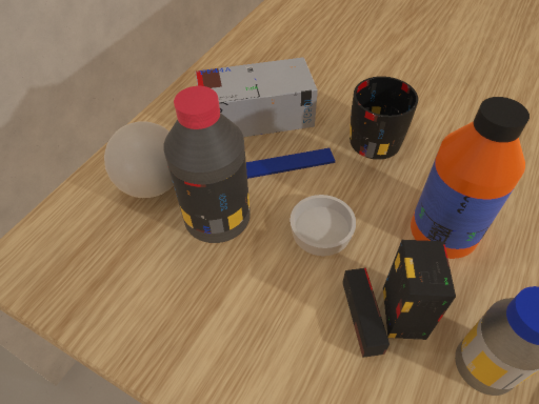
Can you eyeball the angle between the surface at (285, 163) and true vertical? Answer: 89 deg
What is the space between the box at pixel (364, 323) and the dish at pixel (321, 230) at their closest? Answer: 2.5 cm
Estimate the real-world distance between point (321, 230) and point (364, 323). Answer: 9.6 cm
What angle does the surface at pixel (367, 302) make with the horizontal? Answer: 0 deg
